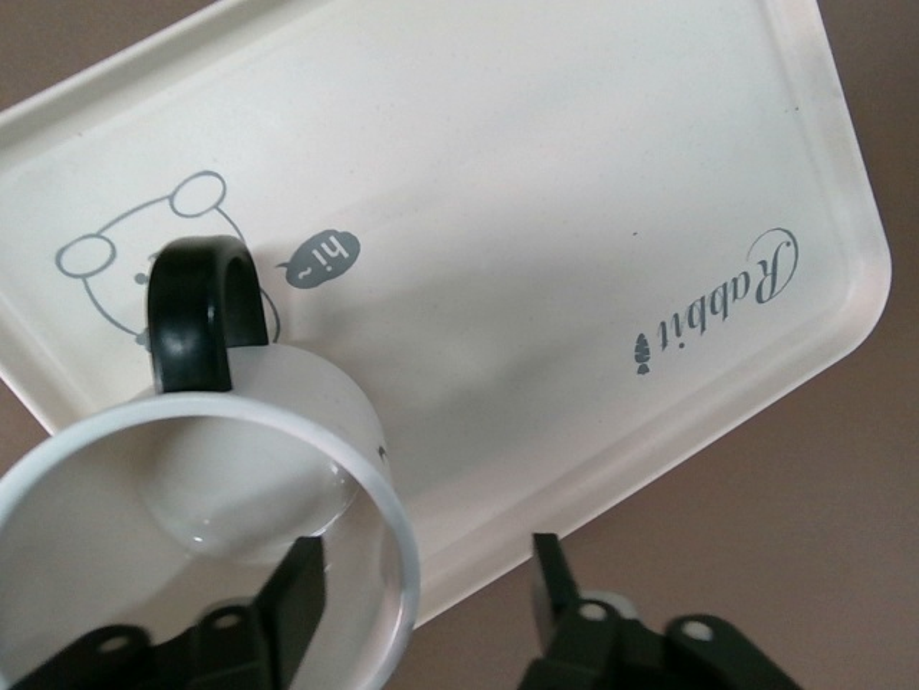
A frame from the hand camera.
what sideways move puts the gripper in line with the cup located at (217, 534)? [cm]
The left-right offset of the cup located at (217, 534) with respect to the end effector is 8 cm left.
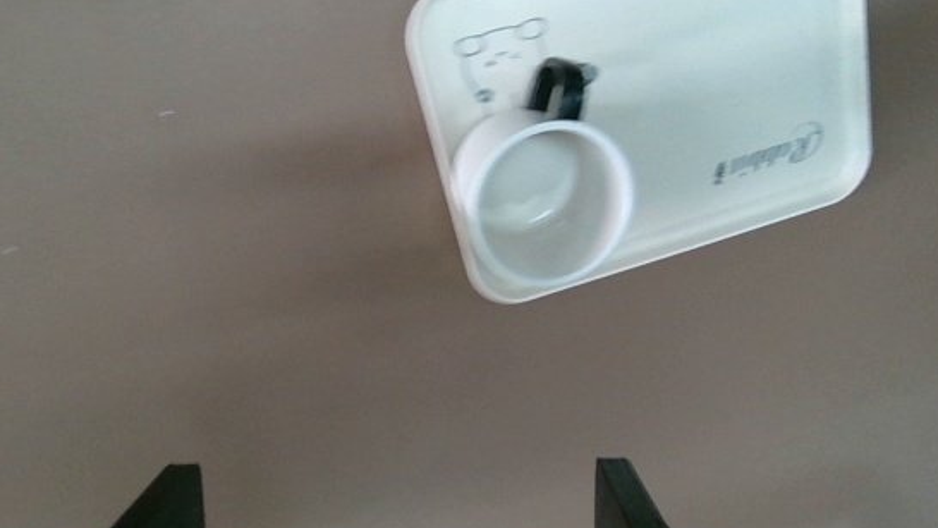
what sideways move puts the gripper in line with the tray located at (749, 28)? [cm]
The left-right offset of the tray with respect to the end effector is 22 cm right.
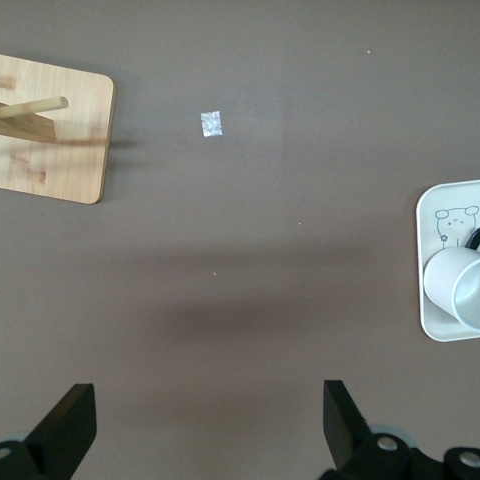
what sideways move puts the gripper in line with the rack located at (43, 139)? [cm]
The left-right offset of the rack located at (43, 139) with respect to the end effector is 22 cm left.
